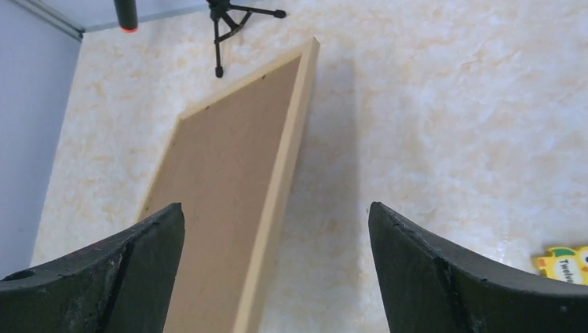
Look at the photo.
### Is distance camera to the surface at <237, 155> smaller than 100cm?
yes

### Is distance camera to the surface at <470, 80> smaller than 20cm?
no

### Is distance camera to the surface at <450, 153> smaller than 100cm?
yes

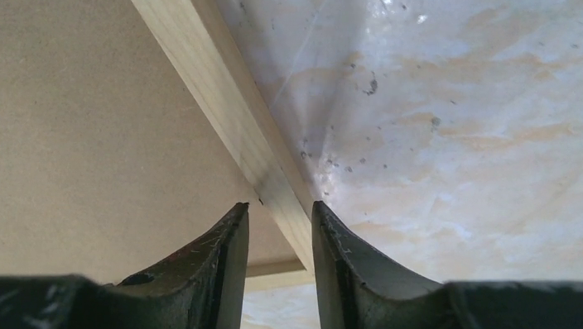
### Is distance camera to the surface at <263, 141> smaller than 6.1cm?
no

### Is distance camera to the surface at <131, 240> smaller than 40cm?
yes

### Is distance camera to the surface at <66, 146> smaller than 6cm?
no

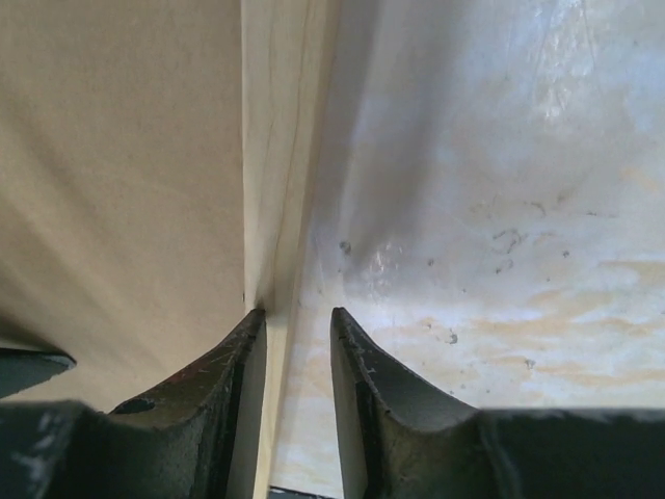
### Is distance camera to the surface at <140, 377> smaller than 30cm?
yes

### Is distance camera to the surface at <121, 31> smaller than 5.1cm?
no

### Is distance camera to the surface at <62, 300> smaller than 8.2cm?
no

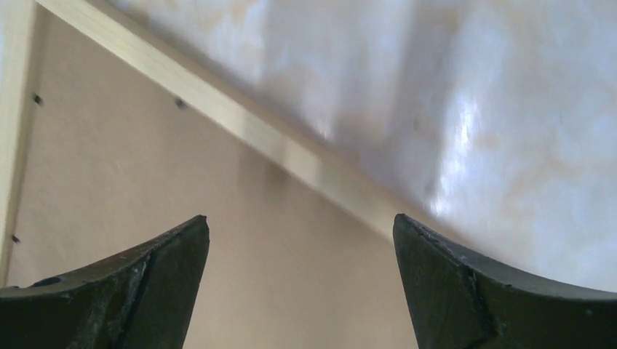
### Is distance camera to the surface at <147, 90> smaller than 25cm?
yes

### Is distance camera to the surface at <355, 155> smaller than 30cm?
yes

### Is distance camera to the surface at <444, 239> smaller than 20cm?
yes

